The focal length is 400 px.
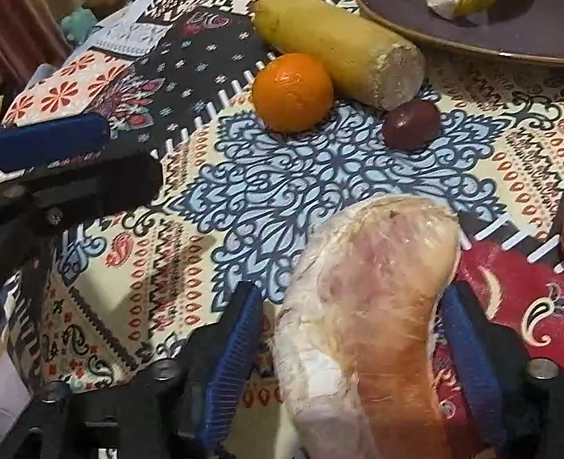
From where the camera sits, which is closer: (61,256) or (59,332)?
(59,332)

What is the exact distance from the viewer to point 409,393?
0.09 metres

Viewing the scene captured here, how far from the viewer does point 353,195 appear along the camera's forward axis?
0.14 metres

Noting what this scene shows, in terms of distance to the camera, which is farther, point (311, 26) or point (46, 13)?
point (46, 13)

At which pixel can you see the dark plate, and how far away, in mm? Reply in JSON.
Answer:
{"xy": [543, 24], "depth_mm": 160}

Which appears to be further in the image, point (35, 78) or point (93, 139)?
point (35, 78)

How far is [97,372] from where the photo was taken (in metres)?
0.13

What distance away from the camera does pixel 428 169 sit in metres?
0.14

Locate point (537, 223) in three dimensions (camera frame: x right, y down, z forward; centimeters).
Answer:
(8.5, -0.1, 11.5)

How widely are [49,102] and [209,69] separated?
7.64 inches

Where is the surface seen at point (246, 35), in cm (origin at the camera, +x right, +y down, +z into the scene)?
(-2.6, -12.2, 23.4)

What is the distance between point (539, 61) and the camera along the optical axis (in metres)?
0.12

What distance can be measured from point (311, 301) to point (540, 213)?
0.273ft

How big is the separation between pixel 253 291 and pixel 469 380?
63 mm

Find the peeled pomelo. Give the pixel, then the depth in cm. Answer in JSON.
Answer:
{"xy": [375, 349], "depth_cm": 9.8}

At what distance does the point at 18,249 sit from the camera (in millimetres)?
86

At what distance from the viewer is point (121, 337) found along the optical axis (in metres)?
0.14

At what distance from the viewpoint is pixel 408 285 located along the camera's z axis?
10.8 cm
